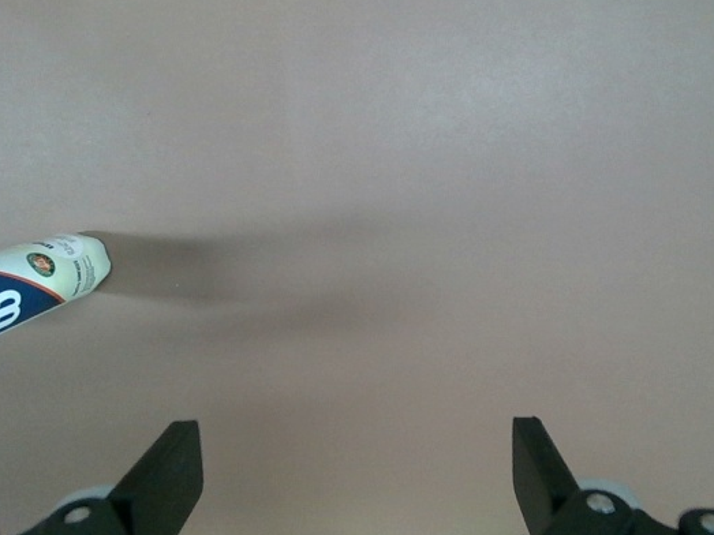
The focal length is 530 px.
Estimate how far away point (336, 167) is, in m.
0.60
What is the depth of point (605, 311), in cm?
62.6
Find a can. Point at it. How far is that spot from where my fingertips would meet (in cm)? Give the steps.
Where the fingertips would meet: at (357, 427), depth: about 16.4 cm
Can: at (8, 287), depth: about 45.9 cm
Ahead = object depth - fingertip depth = 45.9 - 16.4 = 29.5 cm
Right of the fingertips: about -32.5 cm
Down from the fingertips: about -1.4 cm
Straight-line distance = sqrt(ahead^2 + right^2 + down^2) = sqrt(29.5^2 + (-32.5)^2 + (-1.4)^2) = 43.9 cm
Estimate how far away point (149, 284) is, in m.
0.63
